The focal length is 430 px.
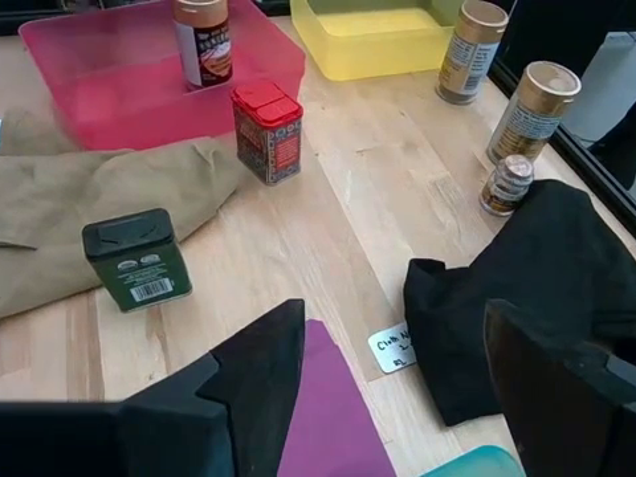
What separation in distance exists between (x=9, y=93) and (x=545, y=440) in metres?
0.618

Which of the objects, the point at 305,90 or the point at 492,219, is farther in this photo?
the point at 305,90

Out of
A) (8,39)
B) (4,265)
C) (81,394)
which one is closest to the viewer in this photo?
(81,394)

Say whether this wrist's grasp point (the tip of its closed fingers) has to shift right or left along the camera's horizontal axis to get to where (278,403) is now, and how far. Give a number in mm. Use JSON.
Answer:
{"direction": "left", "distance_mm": 27}

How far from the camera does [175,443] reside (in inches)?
1.79

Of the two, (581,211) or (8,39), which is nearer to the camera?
(581,211)

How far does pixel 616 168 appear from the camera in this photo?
172.4 centimetres

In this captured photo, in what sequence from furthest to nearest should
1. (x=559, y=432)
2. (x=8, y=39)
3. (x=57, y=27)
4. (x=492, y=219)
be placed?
1. (x=8, y=39)
2. (x=57, y=27)
3. (x=492, y=219)
4. (x=559, y=432)

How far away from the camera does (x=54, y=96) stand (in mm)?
450

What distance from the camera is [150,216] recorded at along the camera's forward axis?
32.1 centimetres

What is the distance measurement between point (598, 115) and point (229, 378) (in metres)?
2.580

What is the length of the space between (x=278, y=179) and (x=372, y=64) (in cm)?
23.4

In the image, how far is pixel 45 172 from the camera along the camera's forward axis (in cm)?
41.4

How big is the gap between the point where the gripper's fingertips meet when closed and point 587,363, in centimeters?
4.8

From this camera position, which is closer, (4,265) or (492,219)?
(4,265)

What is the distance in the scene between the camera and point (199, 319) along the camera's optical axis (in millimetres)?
364

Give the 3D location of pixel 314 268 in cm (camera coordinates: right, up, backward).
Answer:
(-0.2, -2.8, -40.1)

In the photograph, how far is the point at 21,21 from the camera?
1.912 feet

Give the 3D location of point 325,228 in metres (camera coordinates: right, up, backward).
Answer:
(0.008, 0.010, -0.429)

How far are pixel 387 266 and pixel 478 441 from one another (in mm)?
166

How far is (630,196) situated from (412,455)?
0.386m

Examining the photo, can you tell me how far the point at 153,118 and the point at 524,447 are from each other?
431mm

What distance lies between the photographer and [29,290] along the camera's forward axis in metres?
0.366

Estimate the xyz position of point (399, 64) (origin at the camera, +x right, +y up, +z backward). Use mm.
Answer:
(113, 239, -583)

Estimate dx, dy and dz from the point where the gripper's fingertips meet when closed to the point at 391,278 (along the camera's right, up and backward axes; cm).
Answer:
(5.0, -1.9, -29.2)

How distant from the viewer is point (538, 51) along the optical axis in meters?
1.734

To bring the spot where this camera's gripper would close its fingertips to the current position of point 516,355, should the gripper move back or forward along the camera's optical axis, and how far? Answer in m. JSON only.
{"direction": "back", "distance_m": 0.025}
